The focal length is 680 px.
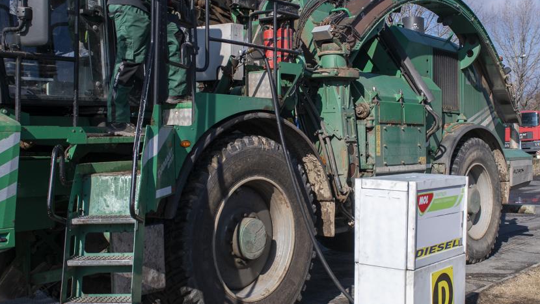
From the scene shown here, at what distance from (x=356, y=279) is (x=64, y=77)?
8.29 ft

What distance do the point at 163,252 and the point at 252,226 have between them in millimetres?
964

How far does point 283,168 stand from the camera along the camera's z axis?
5723 mm

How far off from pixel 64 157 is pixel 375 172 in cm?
337

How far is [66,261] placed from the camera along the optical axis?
441 centimetres

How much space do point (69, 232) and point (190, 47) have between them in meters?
1.61

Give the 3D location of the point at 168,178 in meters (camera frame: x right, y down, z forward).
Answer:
(-0.69, 0.18, 4.74)

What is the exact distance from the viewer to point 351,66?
6.82 m

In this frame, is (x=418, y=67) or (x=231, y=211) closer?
(x=231, y=211)

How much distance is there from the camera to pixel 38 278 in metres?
4.99

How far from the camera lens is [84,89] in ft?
16.7

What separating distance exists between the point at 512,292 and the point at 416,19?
12.4 feet

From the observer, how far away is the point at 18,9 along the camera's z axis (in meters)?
4.14

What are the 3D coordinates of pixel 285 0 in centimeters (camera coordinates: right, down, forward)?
(16, -156, 699)

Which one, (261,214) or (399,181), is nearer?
(399,181)

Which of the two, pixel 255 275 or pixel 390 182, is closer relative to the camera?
pixel 390 182

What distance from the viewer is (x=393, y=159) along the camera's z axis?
23.8 feet

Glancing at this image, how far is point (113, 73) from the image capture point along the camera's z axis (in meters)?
5.19

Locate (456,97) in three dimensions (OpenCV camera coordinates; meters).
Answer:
(2.60, -0.76, 9.41)

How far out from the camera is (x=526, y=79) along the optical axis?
40.2 meters

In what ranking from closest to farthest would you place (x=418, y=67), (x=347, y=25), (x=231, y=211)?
(x=231, y=211) < (x=347, y=25) < (x=418, y=67)

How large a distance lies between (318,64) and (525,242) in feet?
18.8

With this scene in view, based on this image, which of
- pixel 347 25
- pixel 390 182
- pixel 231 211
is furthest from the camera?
pixel 347 25
